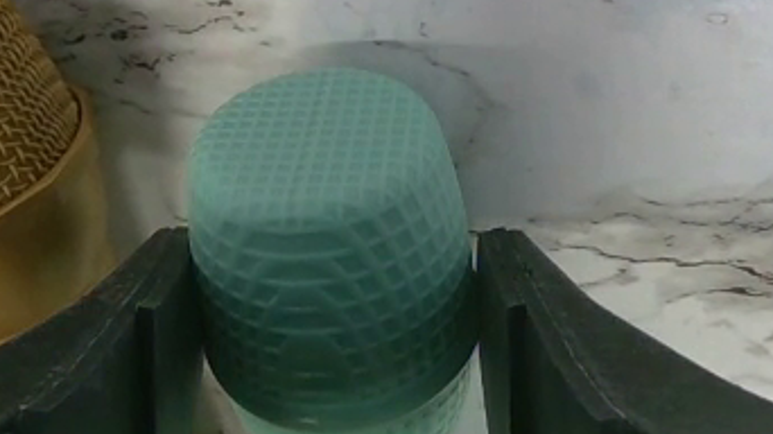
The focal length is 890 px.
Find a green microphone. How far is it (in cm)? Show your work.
Location: (324, 202)
Opposite edges: (228, 391), (468, 359)
Apparent size = √((468 − 228)² + (391 − 359)²) = 242 px
Actual size ≈ 3.6 cm
Depth = focal length × actual size ÷ apparent size = 890 × 3.6 ÷ 242 = 13.2 cm
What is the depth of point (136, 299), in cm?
10.7
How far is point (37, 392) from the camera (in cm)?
8.0
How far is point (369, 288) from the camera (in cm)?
12.2
